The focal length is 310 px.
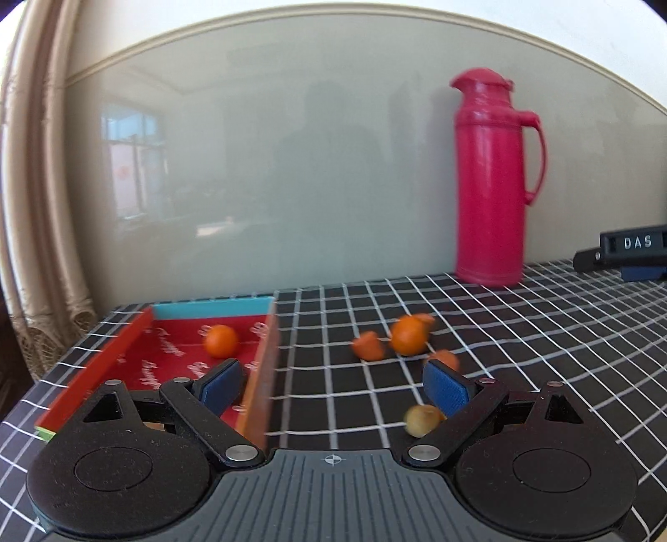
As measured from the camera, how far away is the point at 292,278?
56.1 cm

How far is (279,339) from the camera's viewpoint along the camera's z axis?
1.196 ft

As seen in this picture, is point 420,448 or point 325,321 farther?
point 325,321

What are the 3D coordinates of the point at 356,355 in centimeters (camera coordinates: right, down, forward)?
(2.4, 7.0, 31.8)

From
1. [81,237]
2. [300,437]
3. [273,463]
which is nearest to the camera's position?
[273,463]

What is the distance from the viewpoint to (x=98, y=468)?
0.141ft

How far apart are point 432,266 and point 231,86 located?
0.499 meters

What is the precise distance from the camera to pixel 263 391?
0.224 metres

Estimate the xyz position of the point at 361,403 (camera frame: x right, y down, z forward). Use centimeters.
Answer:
(2.3, 9.8, 25.0)

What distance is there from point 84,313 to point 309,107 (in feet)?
1.909

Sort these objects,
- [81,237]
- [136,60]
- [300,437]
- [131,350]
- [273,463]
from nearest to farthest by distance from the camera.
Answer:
[273,463] < [300,437] < [131,350] < [136,60] < [81,237]

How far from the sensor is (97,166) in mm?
457

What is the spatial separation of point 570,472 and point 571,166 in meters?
0.752

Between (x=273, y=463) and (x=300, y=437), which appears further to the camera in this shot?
(x=300, y=437)

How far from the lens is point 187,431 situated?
0.228 ft

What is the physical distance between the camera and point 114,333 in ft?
1.262

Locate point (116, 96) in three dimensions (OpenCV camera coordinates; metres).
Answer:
(-0.432, -0.381, 0.414)

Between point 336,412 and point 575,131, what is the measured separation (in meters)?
0.769

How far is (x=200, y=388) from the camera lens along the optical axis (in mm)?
97

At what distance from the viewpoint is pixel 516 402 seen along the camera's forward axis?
8.1cm

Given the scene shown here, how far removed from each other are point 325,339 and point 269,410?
138 millimetres

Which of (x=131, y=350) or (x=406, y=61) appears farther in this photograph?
(x=406, y=61)

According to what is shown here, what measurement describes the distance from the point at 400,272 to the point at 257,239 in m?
0.268
